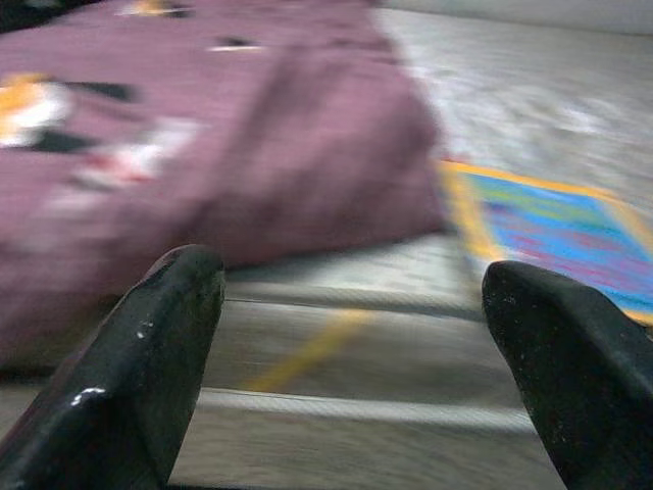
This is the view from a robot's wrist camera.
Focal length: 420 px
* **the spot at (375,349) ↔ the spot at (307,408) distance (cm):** 6.5
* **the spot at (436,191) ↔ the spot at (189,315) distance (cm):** 27.6
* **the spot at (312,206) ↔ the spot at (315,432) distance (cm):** 16.4
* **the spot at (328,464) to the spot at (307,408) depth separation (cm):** 4.5
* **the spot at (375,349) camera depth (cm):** 27.1
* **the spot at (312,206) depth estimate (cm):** 26.1
